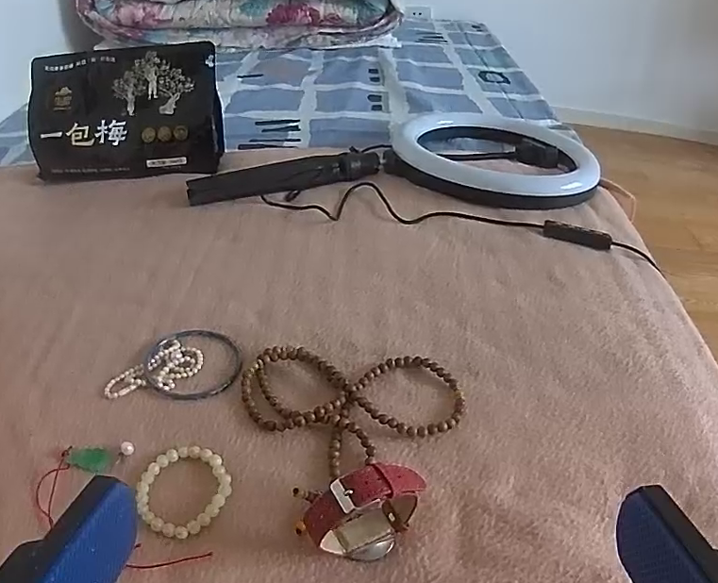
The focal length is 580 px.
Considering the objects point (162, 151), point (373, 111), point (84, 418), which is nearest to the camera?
point (84, 418)

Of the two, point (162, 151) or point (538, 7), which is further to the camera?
point (538, 7)

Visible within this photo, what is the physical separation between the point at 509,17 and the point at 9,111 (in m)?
1.36

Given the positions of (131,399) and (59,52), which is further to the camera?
(59,52)

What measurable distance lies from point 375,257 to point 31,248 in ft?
1.14

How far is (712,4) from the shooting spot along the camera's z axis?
145.2 centimetres

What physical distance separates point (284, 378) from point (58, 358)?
0.589 feet

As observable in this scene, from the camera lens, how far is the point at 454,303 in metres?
0.46

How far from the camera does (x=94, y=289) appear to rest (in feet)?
1.55

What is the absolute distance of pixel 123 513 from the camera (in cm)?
10.2

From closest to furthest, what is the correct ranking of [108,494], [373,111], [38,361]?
[108,494]
[38,361]
[373,111]

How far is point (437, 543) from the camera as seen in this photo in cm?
29.4

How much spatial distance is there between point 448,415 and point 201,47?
481 millimetres

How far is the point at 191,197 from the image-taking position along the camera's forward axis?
578 millimetres

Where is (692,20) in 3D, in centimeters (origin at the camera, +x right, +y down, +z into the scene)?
(106.1, -88.4, 149.5)

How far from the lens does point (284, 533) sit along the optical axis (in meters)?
0.30

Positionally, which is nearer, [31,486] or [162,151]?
[31,486]

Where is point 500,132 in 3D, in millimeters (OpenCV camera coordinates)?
(194, -220, 764)

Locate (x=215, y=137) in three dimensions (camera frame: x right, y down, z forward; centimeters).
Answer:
(-16.3, -17.6, 63.2)

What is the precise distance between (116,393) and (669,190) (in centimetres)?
149.1

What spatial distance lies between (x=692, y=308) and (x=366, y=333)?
0.85m

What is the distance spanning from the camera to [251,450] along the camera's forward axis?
0.34 meters

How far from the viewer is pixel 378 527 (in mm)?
290
